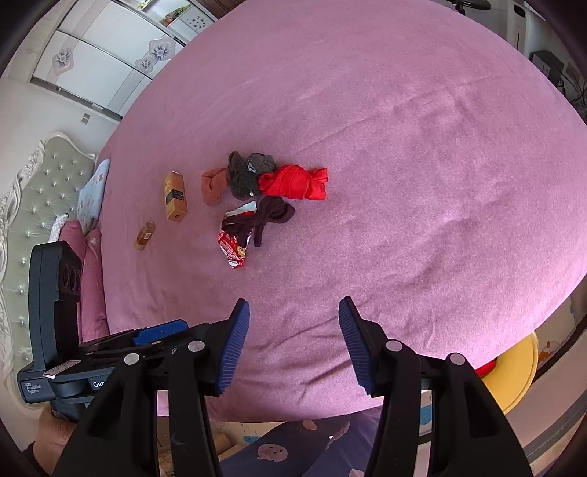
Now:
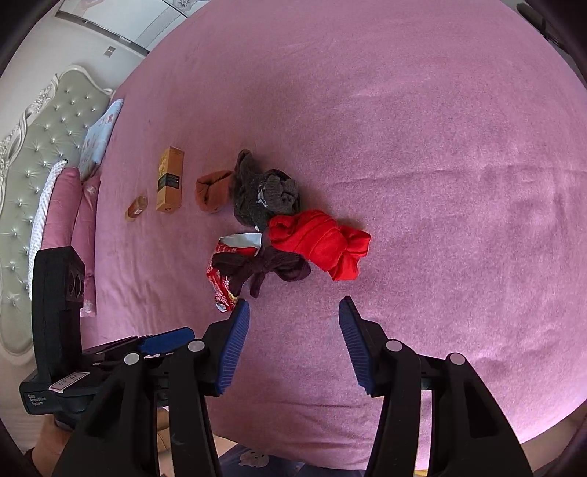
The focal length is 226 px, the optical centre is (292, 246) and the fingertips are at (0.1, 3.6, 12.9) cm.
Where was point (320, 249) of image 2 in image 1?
[295, 181]
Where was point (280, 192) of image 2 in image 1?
[262, 160]
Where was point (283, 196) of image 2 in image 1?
[264, 162]
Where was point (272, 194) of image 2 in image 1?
[257, 162]
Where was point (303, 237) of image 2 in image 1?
[282, 179]
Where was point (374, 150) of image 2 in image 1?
[317, 125]
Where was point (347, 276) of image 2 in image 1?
[317, 193]
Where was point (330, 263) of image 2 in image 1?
[304, 189]
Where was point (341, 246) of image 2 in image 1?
[308, 177]
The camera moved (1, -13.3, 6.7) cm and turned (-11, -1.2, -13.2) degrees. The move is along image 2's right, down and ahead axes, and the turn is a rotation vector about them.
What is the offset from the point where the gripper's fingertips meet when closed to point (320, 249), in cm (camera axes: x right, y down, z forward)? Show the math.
Same point in image 1: (295, 181)
Lens distortion: small
Without the rotation = (295, 181) rotated by (11, 1.2, 13.2) degrees = (321, 134)
Shift in y = 134 - 249 = -115 px
Pixels from centre = 134 - 246 = -112 px
Depth = (focal length * move down - pixels from centre * move ahead) / shift = (226 * (-13.3) - (-112) * 6.7) / (-115) = (-3005.8 - (-750.4)) / (-115) = -2255.4 / (-115) = 19.6 cm
Right of the camera = (x - centre x) * depth / focal length = (320 - 292) * 19.6 / 226 = 2.4 cm
Down from the camera = (y - centre y) * depth / focal length = (249 - 246) * 19.6 / 226 = 0.3 cm
From the fingertips = (right, down, depth) - fingertips = (2.4, 0.3, 19.6) - (0.1, 3.6, 12.9) = (2.3, -3.3, 6.7) cm
If I closed now, would that point be between the fingertips? no
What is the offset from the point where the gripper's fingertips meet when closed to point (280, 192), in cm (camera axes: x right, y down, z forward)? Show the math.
Same point in image 1: (262, 160)
Lens distortion: too large to triangulate
Depth by eye: about 20.8 cm
Right of the camera = (x - centre x) * depth / focal length = (280 - 292) * 20.8 / 226 = -1.1 cm
Down from the camera = (y - centre y) * depth / focal length = (192 - 246) * 20.8 / 226 = -5.0 cm
From the fingertips = (right, down, depth) - fingertips = (-1.1, -5.0, 20.8) - (0.1, 3.6, 12.9) = (-1.2, -8.6, 7.9) cm
If I closed now, would that point be between the fingertips? no
